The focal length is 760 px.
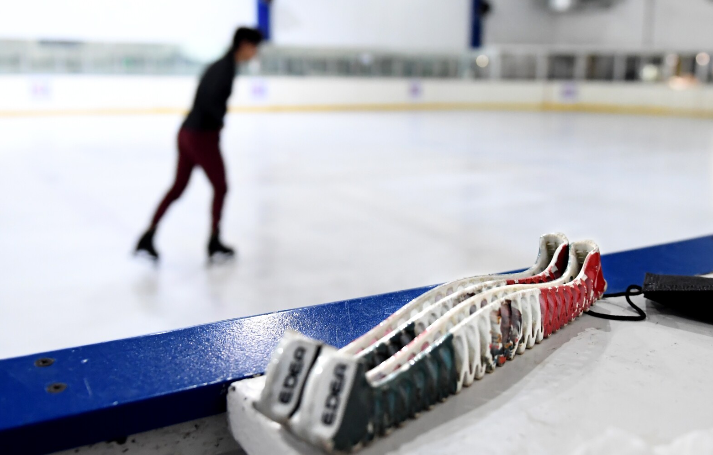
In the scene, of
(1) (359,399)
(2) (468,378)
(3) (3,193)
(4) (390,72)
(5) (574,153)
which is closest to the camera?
(1) (359,399)

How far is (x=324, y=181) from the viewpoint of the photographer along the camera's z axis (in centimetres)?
641

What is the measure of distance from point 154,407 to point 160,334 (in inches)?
9.9

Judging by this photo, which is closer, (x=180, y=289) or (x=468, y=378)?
(x=468, y=378)

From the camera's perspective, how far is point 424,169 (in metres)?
7.18

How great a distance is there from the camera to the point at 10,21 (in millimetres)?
13338

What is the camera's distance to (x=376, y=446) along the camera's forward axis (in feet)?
3.11

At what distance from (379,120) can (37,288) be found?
1066cm

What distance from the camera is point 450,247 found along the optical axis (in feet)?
13.5

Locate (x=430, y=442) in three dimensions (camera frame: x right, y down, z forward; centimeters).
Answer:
(10, 28, 96)

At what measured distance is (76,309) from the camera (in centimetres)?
312

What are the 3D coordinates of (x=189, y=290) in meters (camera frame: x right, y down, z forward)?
(-0.76, 0.29, 3.46)

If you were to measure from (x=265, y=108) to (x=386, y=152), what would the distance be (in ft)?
24.0

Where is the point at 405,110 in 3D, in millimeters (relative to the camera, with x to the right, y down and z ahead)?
(1084, -2549, 16568)

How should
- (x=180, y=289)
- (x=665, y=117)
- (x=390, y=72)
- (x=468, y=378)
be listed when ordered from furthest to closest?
(x=390, y=72)
(x=665, y=117)
(x=180, y=289)
(x=468, y=378)

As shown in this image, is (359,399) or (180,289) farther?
(180,289)

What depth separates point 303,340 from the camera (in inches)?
37.0

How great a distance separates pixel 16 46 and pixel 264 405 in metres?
14.3

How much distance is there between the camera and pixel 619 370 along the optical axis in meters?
1.18

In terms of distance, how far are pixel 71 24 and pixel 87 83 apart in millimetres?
1182

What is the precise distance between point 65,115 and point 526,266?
1143 cm

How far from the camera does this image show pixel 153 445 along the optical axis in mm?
1068

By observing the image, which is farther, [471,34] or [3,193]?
[471,34]
